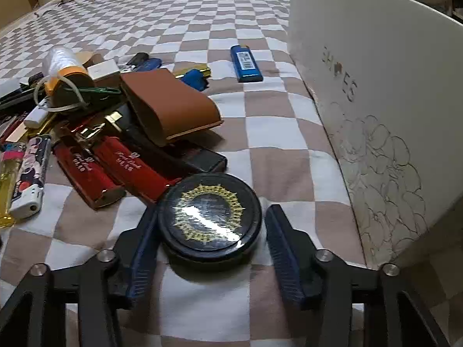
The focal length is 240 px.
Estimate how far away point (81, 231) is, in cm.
11.2
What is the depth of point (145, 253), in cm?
8.3
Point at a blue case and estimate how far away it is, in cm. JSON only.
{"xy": [246, 68], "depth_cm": 22.8}
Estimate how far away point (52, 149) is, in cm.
15.5
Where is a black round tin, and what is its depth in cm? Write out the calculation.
Position in the image: (209, 215)
Opposite edges: (158, 219), (261, 219)
Apparent size = 261 - 158 = 103 px
Actual size: about 4.6 cm
Depth = focal length * actual size / apparent size = 240 * 4.6 / 103 = 10.7 cm
